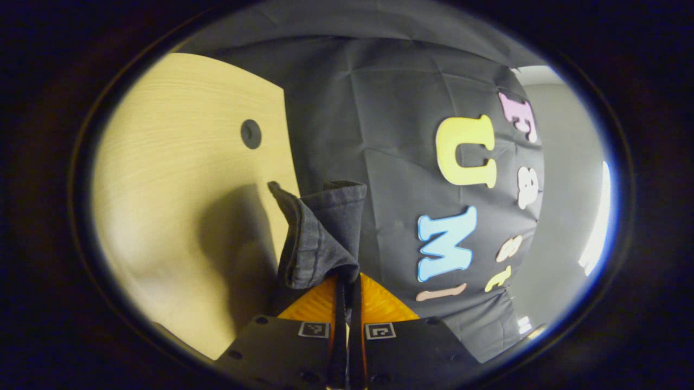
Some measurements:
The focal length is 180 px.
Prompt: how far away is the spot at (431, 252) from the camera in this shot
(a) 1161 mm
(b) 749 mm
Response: b

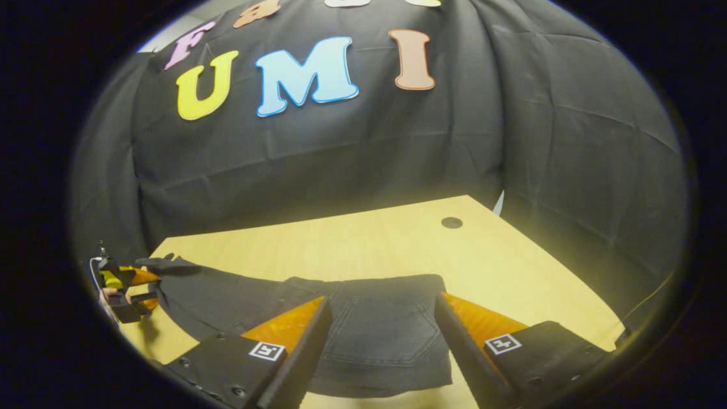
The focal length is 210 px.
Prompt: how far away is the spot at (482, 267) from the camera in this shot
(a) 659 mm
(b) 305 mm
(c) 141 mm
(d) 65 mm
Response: b

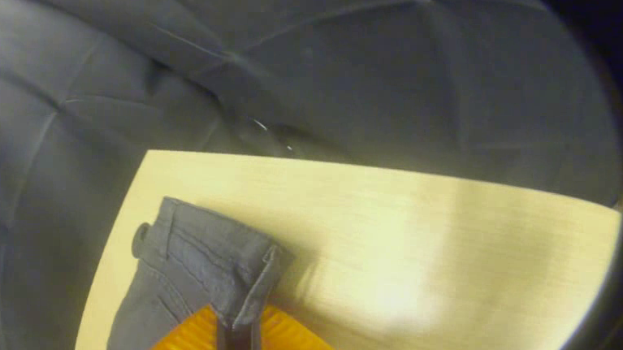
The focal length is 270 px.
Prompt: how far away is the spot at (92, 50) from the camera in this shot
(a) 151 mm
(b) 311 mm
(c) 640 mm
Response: b

